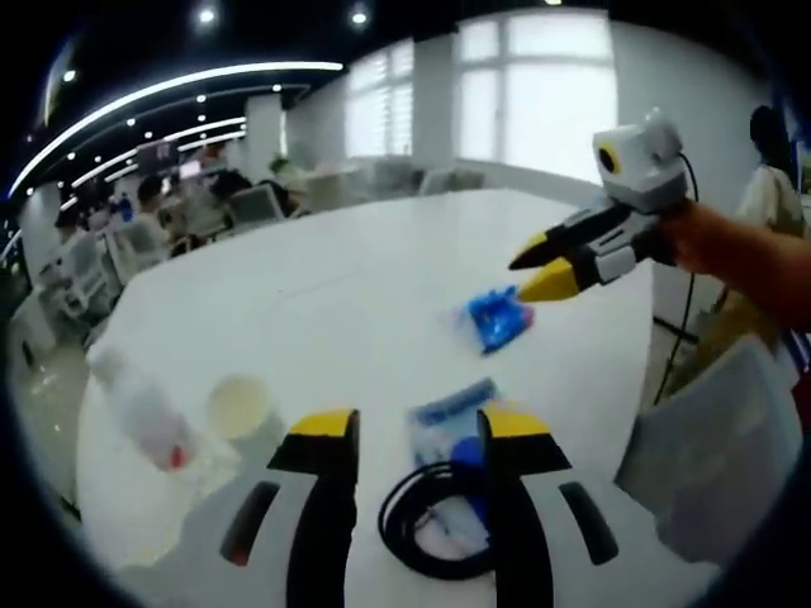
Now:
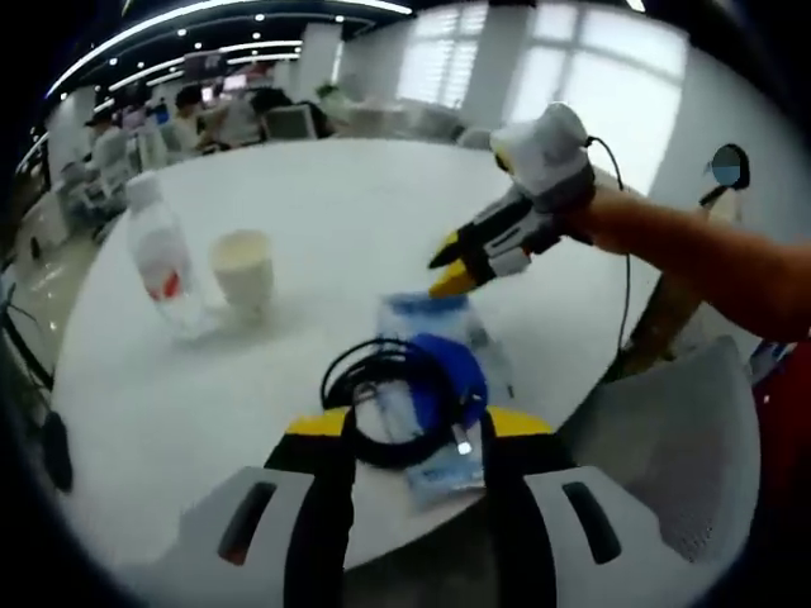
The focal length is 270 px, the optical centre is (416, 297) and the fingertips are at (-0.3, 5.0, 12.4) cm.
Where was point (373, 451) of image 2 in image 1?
[435, 566]
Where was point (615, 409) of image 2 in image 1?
[652, 442]
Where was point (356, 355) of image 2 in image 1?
[405, 487]
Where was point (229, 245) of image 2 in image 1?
[227, 404]
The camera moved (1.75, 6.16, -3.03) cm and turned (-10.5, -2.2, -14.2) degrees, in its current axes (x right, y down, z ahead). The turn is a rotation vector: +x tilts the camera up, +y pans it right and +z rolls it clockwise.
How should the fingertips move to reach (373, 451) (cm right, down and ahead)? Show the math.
In image 1: (435, 566)
Lens distortion: too large to triangulate
Estimated depth: about 17.6 cm
Right of the camera: about -3.2 cm
Down from the camera: about 11.5 cm
Offset = (right, down, depth) - fingertips = (-3.2, 11.5, 17.6) - (-0.3, 5.0, 12.4) = (-2.9, 6.5, 5.2) cm
If I closed now, would that point be between the fingertips? no
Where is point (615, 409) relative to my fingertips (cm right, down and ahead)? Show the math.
In image 1: (652, 442)
Lens distortion: too large to triangulate
Estimated depth: about 21.6 cm
Right of the camera: about 21.9 cm
Down from the camera: about 12.3 cm
Offset = (right, down, depth) - fingertips = (21.9, 12.3, 21.6) - (-0.3, 5.0, 12.4) = (22.2, 7.3, 9.2) cm
If I closed now, would that point be between the fingertips? no
